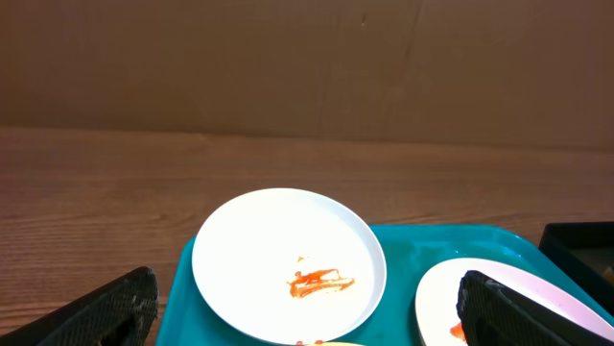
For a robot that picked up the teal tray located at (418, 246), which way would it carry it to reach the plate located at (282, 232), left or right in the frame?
left
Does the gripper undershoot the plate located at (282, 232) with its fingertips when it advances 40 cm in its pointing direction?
no
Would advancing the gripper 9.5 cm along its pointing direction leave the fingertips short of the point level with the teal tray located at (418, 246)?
yes
